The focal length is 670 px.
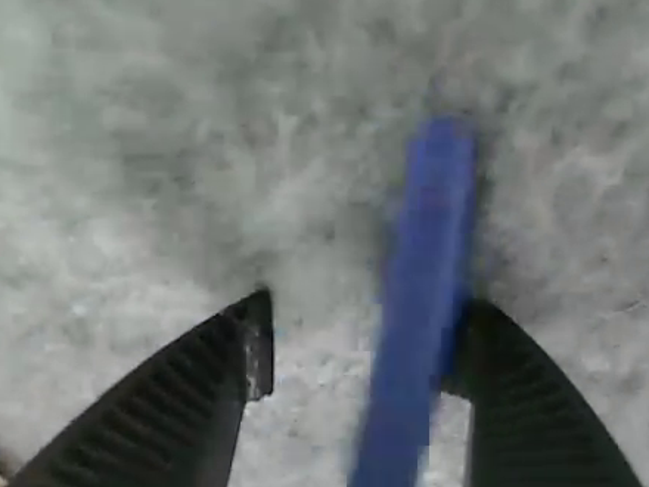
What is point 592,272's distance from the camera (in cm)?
11.9

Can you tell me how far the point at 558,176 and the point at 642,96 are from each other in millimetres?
17

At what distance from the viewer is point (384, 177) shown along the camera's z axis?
10.9cm

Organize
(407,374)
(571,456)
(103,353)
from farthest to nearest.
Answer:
(103,353) → (407,374) → (571,456)

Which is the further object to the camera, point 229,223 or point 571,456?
point 229,223

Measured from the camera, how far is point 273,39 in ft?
0.317

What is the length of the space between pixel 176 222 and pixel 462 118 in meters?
0.051

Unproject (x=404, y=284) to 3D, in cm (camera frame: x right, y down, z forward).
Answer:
(1.3, 0.7, 10.9)

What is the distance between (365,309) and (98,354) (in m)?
0.053

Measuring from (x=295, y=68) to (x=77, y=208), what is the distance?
4.5 centimetres

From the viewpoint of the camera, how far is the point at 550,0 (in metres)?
0.093

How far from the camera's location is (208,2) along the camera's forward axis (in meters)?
0.094

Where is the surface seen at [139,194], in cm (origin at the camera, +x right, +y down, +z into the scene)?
(-3.1, -0.8, 11.1)

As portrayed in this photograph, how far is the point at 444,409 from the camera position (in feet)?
0.451

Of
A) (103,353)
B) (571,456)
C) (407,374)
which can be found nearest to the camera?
(571,456)

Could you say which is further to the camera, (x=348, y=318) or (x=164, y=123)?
(x=348, y=318)

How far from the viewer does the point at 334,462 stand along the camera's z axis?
147mm

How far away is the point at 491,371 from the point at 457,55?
0.048 meters

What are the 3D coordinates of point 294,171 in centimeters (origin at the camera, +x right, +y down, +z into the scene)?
(-0.5, -1.2, 10.9)

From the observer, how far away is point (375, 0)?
0.307ft

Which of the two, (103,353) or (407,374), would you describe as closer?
(407,374)

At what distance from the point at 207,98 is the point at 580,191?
0.062 meters

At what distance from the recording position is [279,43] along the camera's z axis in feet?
0.319
